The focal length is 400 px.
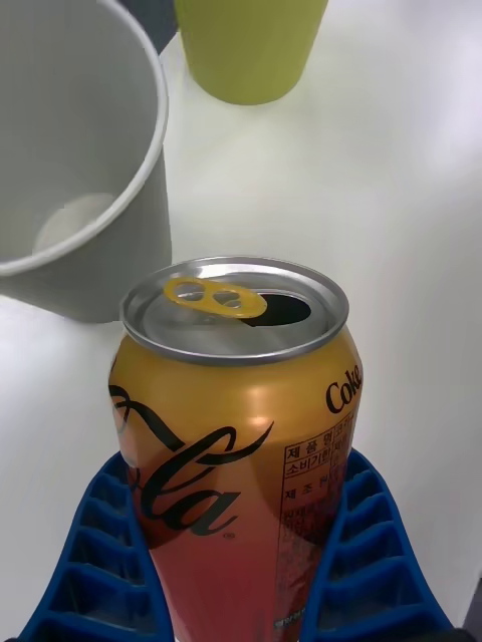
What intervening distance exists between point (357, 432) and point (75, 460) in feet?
0.948

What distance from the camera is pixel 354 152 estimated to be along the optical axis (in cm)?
49.1

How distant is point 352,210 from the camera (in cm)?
47.2

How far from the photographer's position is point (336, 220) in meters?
0.468

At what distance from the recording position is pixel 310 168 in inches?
19.06

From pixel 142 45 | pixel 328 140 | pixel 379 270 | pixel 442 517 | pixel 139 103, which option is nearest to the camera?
pixel 142 45

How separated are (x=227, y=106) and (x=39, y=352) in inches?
14.81

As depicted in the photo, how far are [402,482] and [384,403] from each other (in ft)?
0.261

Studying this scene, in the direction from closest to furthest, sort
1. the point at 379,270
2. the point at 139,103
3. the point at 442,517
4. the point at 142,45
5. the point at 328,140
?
the point at 142,45, the point at 139,103, the point at 442,517, the point at 379,270, the point at 328,140

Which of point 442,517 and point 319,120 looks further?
point 319,120

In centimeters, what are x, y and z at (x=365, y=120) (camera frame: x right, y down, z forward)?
(16.1, -26.0, 50.3)

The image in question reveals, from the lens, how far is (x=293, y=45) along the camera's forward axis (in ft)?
1.402

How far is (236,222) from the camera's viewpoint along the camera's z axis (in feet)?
1.521

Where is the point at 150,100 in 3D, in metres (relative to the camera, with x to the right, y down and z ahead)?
(-0.060, -0.149, 0.263)

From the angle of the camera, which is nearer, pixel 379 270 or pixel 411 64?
pixel 379 270

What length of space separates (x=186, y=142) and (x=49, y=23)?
227 millimetres

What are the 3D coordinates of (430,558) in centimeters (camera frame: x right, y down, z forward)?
(18.7, 23.2, 38.4)

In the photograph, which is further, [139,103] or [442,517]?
[442,517]

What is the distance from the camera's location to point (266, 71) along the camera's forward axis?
0.451 m

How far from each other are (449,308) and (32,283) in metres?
0.419

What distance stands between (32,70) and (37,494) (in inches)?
14.77

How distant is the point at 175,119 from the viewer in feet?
1.625

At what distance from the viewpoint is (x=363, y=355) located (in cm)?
43.0
